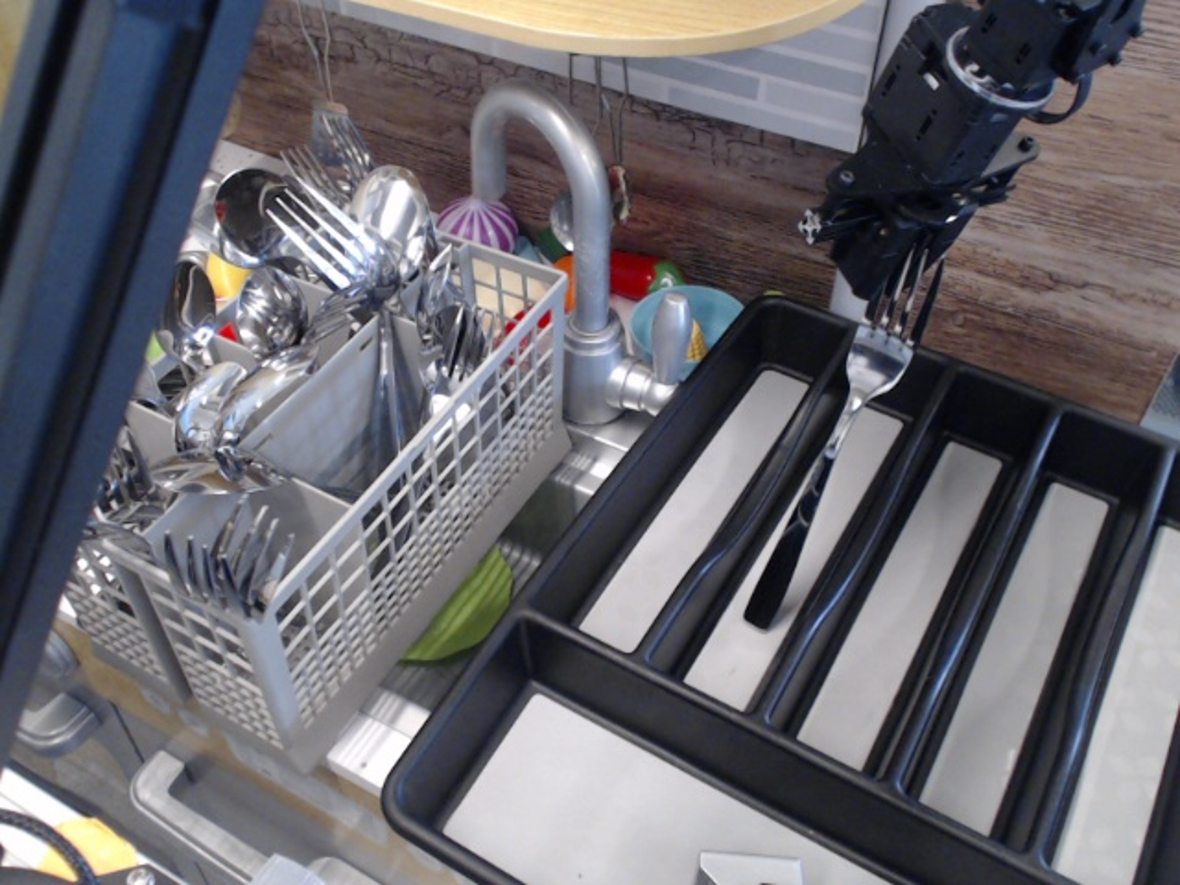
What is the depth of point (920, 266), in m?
0.46
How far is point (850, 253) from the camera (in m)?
0.46
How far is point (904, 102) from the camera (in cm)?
41.4
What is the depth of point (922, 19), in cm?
40.1
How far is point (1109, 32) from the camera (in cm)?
36.0
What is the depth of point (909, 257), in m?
0.46
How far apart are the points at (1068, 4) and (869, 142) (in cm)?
8.5
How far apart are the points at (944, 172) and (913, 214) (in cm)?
2.2
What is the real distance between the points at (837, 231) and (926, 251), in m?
0.05
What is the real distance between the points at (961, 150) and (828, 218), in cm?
5.2
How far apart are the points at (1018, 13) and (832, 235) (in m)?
0.10
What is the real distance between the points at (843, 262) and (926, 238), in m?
0.04
